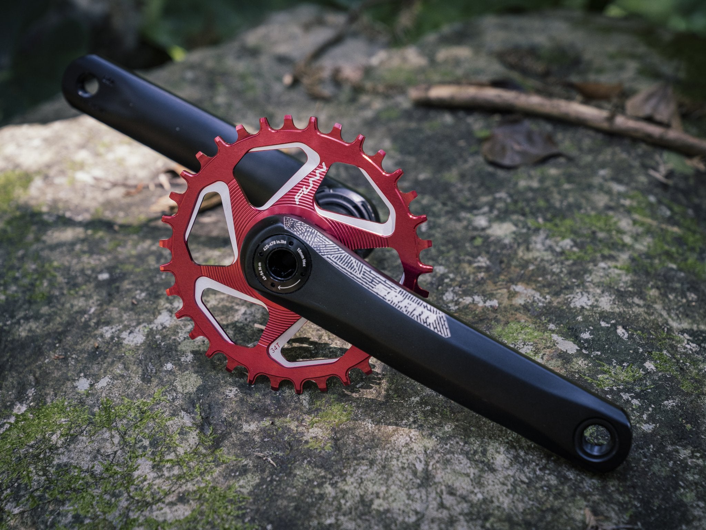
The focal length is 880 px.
Which is closer to where the photo was taken from, the crankset or the dry brown leaf seen at x=517, y=145?
=> the crankset
How far off is the black crank arm seen at x=430, y=343 from whoever took this picture?
=> 41.1 cm
Which is closest to the camera between point x=512, y=321 and point x=272, y=23?
=> point x=512, y=321
